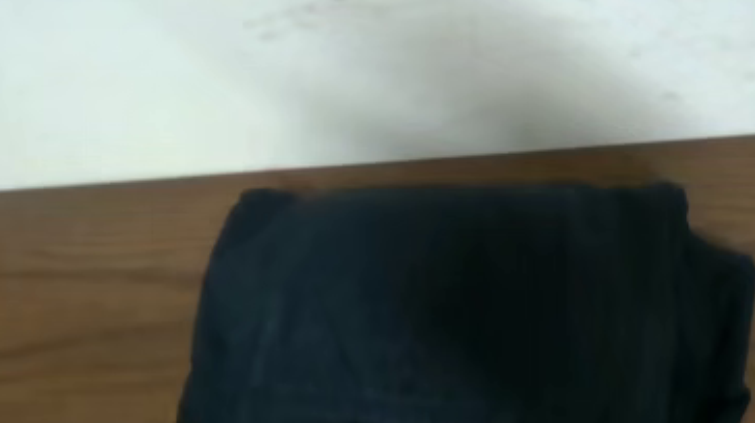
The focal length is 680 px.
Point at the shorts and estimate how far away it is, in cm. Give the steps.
Pixel: (463, 399)
Endpoints: (183, 392), (747, 392)
Span in pixels = 747 - 183 = 564 px
True span: about 29.2 cm
Distance from the camera = focal length * true span / span in pixels = 680 * 29.2 / 564 = 35.2 cm
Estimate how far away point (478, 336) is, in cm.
34.6
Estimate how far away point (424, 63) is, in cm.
39.1
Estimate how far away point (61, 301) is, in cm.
46.8
